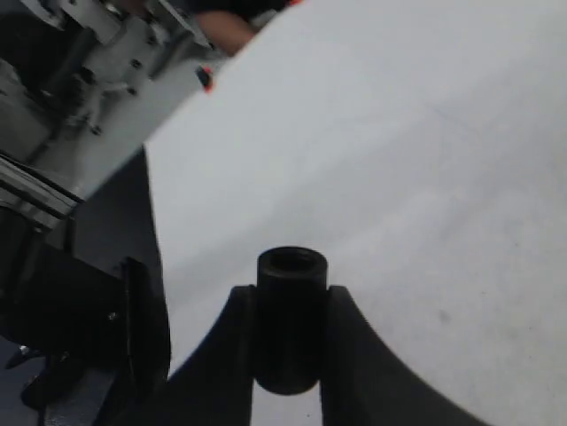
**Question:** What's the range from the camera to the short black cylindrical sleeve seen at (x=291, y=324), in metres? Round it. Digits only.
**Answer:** 0.10

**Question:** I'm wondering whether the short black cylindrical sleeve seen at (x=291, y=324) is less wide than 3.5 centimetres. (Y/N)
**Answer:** Y.

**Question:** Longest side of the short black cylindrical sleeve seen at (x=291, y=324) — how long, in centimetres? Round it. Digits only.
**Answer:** 4

